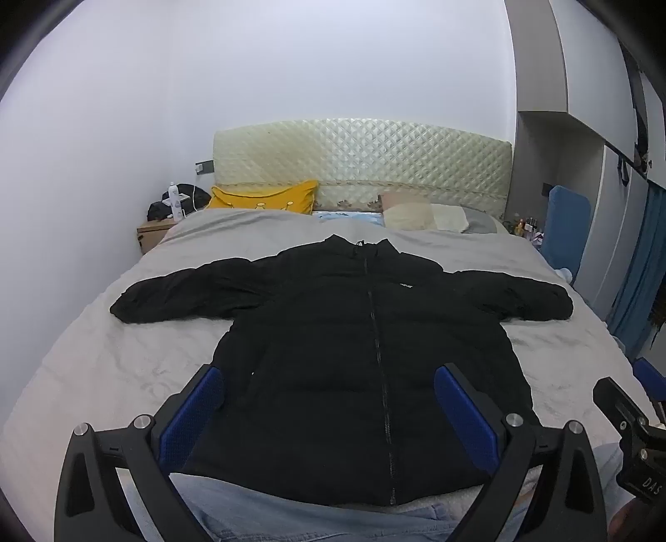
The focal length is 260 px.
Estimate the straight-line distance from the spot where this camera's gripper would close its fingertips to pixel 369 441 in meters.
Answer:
0.223

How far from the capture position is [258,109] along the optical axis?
45.37 inches

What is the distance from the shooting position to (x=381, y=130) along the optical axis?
3.656ft

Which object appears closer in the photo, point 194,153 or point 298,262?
point 298,262

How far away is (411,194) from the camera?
1.213 meters

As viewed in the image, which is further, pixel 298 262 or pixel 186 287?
pixel 298 262

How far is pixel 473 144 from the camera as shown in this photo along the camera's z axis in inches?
41.18

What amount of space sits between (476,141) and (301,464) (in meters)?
1.511

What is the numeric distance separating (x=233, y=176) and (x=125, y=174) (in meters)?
0.689

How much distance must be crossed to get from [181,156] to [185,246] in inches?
36.45

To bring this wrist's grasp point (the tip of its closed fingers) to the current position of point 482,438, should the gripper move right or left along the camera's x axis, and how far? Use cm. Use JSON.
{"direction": "right", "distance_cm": 4.9}

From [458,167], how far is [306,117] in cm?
86.5

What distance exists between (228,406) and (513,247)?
1.108 metres

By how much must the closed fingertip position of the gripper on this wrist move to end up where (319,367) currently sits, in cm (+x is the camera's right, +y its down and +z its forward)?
(-1.7, 8.8, 26.7)

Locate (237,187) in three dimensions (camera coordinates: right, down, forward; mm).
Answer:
(-533, -588, 1326)

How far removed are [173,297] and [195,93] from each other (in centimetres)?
144.0

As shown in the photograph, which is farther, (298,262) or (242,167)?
(242,167)

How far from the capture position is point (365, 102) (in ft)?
3.563

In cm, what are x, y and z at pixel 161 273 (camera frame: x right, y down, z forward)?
(-57.7, -5.8, 74.5)

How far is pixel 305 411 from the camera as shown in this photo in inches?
12.81

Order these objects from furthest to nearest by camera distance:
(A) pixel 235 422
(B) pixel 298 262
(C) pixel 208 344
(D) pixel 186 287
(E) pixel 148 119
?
(E) pixel 148 119, (B) pixel 298 262, (D) pixel 186 287, (C) pixel 208 344, (A) pixel 235 422

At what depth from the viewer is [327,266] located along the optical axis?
0.659 metres

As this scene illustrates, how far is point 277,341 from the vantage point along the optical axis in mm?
458

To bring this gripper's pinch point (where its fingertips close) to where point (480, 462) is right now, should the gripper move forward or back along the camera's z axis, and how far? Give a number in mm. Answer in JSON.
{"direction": "back", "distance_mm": 73}

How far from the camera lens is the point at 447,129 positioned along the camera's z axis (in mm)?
1041

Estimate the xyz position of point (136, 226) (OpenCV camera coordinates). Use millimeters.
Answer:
(-1173, -388, 1196)

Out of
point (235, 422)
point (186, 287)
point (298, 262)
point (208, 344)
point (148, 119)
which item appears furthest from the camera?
point (148, 119)
